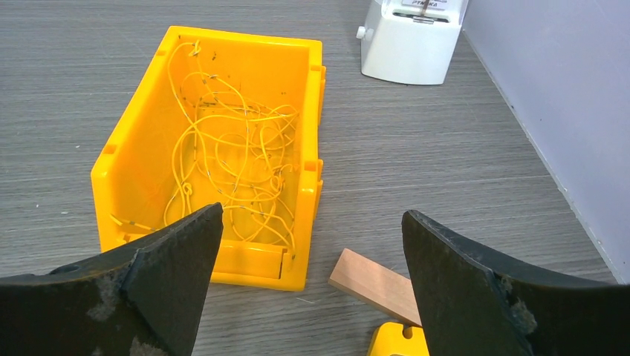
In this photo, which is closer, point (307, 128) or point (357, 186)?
point (307, 128)

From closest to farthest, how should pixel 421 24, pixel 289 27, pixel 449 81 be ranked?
1. pixel 421 24
2. pixel 449 81
3. pixel 289 27

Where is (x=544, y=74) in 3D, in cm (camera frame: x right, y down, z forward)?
(25.9, -11.9, 36.1)

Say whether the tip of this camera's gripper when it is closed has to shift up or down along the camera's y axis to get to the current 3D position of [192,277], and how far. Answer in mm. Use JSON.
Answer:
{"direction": "down", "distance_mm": 19}

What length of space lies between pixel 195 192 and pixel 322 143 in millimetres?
119

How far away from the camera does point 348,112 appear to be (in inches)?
12.74

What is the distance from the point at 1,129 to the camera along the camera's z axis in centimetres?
27.4

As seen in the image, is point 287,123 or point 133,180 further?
point 287,123

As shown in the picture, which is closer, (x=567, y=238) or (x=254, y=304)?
(x=254, y=304)

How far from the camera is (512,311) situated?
6.6 centimetres

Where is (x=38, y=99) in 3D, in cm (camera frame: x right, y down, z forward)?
(-26.0, -7.4, 29.6)

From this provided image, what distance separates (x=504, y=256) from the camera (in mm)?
92

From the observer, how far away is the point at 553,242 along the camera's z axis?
0.861 feet

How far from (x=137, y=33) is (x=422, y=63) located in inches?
12.69

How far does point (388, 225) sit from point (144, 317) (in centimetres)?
20.1

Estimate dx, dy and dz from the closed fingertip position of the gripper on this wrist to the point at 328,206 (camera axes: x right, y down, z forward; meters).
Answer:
(0.013, 0.005, 0.112)

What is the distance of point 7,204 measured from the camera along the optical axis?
0.777ft

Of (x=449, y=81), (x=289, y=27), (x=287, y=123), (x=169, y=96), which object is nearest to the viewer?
(x=169, y=96)

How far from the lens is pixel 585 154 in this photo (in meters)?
0.319

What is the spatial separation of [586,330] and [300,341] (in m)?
0.180

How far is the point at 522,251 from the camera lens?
255 millimetres

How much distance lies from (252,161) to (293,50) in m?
0.096

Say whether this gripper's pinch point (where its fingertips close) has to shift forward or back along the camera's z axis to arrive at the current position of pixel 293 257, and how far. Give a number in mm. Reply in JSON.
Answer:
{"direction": "forward", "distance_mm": 34}

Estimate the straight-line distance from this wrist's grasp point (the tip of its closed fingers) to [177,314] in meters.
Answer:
0.068

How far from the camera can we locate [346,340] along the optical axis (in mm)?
207

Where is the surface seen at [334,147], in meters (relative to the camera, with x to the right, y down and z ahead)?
(0.016, -0.029, 0.296)

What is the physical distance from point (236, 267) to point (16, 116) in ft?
0.857
